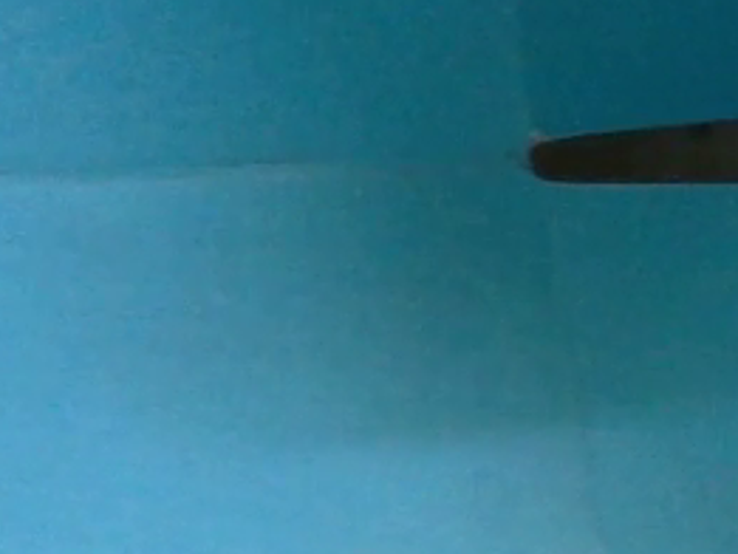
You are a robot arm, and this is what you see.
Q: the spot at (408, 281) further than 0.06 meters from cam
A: yes
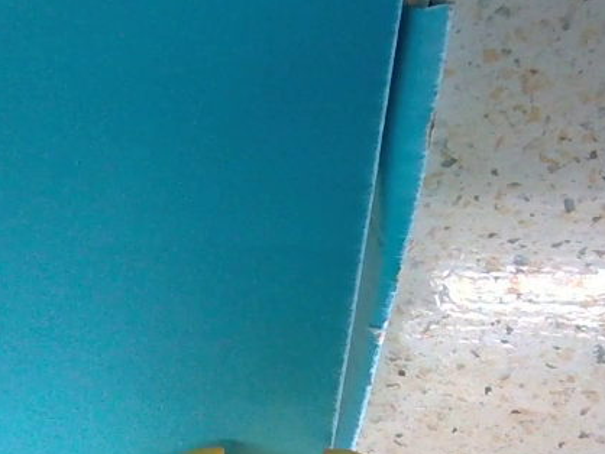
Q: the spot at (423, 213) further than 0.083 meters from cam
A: yes
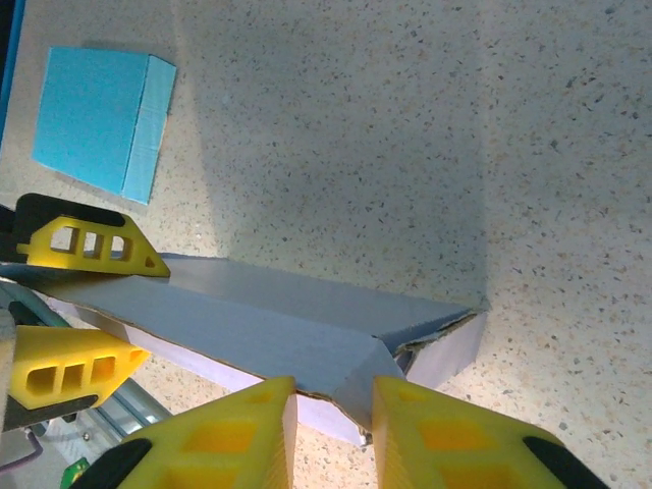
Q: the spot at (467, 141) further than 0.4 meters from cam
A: no
